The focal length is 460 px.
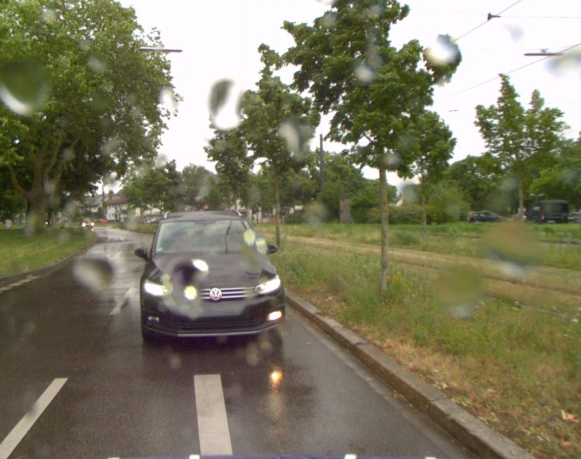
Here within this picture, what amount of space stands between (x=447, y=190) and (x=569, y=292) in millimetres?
35817

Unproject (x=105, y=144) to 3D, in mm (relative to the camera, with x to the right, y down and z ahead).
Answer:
(-14742, -6642, 33933)

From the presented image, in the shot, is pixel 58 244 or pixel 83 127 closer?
pixel 58 244

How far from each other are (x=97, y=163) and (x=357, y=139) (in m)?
35.0

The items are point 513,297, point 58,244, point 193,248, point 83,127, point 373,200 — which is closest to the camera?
point 193,248

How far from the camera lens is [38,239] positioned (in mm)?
23992

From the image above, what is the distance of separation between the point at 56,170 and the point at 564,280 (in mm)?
28409

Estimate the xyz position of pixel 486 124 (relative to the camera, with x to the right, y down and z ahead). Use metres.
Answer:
(7.07, -4.04, 19.60)

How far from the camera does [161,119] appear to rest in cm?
3296

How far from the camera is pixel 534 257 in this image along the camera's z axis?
54.6ft

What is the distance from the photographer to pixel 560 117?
18.7 metres

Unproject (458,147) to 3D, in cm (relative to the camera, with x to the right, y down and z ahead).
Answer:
(760, -396, 2443)

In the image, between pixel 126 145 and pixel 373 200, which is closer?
pixel 126 145

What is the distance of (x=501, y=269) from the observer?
14.4 m

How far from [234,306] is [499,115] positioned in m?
16.7

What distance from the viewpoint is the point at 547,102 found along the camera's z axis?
18.4 meters

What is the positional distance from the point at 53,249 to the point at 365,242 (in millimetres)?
16004

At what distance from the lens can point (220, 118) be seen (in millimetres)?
20972

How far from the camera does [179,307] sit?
16.3 ft

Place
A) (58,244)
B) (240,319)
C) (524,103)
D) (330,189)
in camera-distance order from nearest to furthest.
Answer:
(240,319), (524,103), (58,244), (330,189)

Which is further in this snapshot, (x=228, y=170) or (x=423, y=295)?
(x=228, y=170)

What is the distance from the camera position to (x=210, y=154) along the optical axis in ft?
69.4

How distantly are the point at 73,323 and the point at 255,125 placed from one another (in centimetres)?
842
